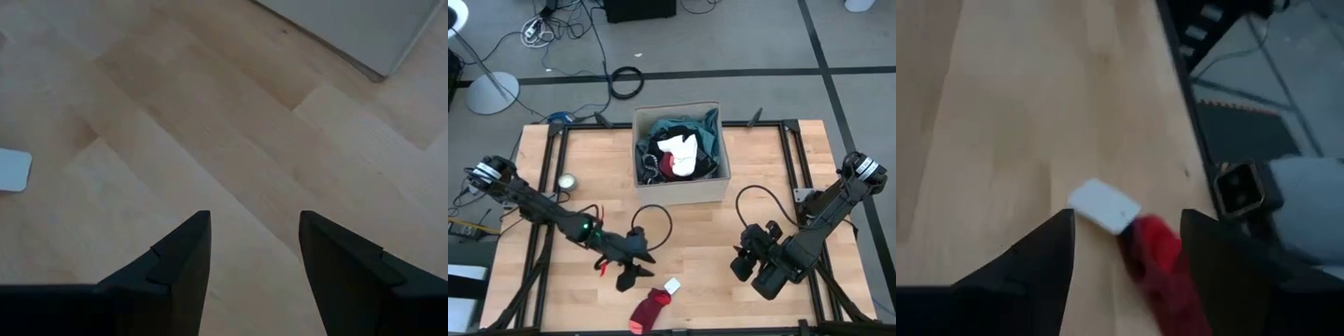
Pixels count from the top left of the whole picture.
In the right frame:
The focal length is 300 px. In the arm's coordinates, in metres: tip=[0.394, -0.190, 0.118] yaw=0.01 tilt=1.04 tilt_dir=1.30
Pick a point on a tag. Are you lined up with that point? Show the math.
Tag: pixel (1103, 204)
Where the gripper would land if lowered vertically: (1044, 295)
Offset right in the image ≈ 0.035 m
Offset up in the image ≈ 0.067 m
Image right, in the arm's axes = (cos(yaw), sin(yaw)) = (cos(0.01), sin(0.01)) = (1.000, 0.010)
Image up, in the arm's axes = (-sin(yaw), cos(yaw)) = (-0.010, 1.000)
Move = offset right × image right + offset up × image up = 0.035 × (1.000, 0.010) + 0.067 × (-0.010, 1.000) = (0.034, 0.067) m
Goal = tip + move = (0.394, -0.190) + (0.034, 0.067) = (0.428, -0.123) m
Distance to move = √(0.034² + 0.067²) = 0.075 m
Lined up (within 0.02 m)? 0.075 ≥ 0.02, so no
